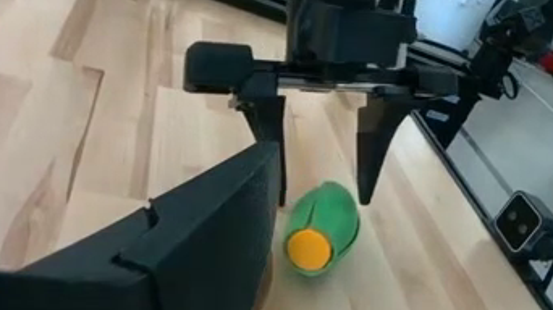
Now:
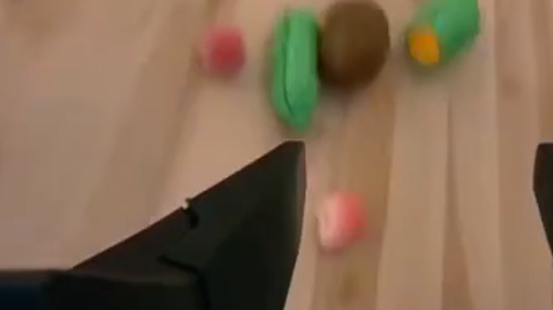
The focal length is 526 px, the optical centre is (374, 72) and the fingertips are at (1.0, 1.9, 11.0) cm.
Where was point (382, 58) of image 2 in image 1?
[267, 280]
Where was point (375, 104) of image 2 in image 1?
out of view
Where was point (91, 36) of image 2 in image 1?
out of view
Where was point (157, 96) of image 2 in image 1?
out of view
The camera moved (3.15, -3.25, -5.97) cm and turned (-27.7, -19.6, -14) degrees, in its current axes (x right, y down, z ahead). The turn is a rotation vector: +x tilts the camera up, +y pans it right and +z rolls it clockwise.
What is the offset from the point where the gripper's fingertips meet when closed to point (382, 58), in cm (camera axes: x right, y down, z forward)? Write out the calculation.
Match in image 1: (267, 280)
Lens distortion: small
With the camera's turn undone = (267, 280) rotated by (27.7, 19.6, 14) degrees = (438, 7)
Parallax in x = 438 - 382 = 56 px
Pixels from centre = 438 - 374 = 64 px
Depth = (focal length · move right - pixels from centre · move ahead) / parallax = (526 · 3.15 - 64 · (-5.97)) / 56 = (1656.9 - (-382.08)) / 56 = 2038.98 / 56 = 36.4 cm
Right of the camera = (x - centre x) · depth / focal length = (382 - 374) · 36.4 / 526 = 0.6 cm
Down from the camera = (y - centre y) · depth / focal length = (58 - 72) · 36.4 / 526 = -1.0 cm
From the fingertips = (right, down, depth) - fingertips = (0.6, -1.0, 36.4) - (1.0, 1.9, 11.0) = (-0.4, -2.9, 25.4) cm
Between the fingers? no
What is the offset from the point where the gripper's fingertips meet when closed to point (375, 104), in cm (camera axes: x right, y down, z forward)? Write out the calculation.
Match in image 1: out of view, so can't triangulate
Depth by eye ≈ 36.6 cm
Right of the camera = (x - centre x) · depth / focal length = (375 - 374) · 36.6 / 526 = 0.1 cm
Down from the camera = (y - centre y) · depth / focal length = (104 - 72) · 36.6 / 526 = 2.2 cm
From the fingertips = (right, down, depth) - fingertips = (0.1, 2.2, 36.6) - (1.0, 1.9, 11.0) = (-0.9, 0.3, 25.6) cm
Between the fingers? no
